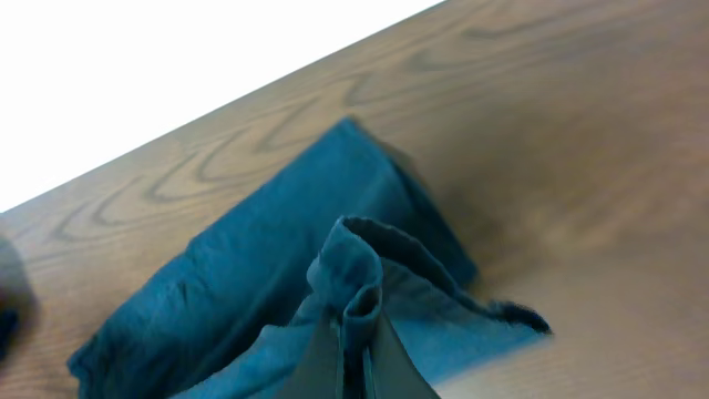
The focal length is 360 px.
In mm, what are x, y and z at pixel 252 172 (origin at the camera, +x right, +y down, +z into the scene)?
(-133, -34, 481)

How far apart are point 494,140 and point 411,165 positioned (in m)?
0.090

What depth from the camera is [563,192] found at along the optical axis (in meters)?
0.336

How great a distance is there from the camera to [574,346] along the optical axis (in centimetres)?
29.3

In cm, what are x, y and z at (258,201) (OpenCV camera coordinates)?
(-11.7, 0.4, 45.5)

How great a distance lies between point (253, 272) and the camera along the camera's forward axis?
1.394 ft

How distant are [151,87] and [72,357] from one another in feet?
1.242

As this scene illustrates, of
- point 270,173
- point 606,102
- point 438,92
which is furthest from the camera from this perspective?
point 270,173

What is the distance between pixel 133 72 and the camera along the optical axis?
452 millimetres

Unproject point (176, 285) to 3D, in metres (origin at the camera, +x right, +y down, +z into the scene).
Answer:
(-0.222, 0.111, 0.454)

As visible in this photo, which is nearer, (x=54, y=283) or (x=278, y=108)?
(x=278, y=108)

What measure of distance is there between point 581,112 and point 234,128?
43.2cm

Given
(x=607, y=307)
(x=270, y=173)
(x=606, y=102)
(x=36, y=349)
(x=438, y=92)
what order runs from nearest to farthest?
(x=607, y=307), (x=606, y=102), (x=438, y=92), (x=270, y=173), (x=36, y=349)

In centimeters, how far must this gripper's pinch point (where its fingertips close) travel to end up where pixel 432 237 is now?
28.1

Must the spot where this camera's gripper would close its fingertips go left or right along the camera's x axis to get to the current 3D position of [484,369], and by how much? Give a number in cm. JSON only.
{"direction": "right", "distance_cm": 11.6}

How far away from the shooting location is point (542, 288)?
315 mm

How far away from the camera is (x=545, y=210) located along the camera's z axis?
0.336m

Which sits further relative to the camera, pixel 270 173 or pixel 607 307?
pixel 270 173

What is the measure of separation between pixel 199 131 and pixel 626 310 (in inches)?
21.87

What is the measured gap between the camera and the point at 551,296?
0.311 meters

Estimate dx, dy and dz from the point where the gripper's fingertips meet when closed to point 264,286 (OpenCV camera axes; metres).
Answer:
(-0.100, 0.067, 0.318)

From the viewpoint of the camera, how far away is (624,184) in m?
0.319

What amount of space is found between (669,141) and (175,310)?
0.550m

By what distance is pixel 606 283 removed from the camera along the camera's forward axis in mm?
300

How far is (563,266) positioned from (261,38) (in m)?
0.416

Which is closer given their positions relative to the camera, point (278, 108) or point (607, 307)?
point (607, 307)

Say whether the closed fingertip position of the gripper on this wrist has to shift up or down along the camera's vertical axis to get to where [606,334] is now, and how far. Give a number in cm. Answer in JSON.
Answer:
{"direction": "down", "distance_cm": 7.5}
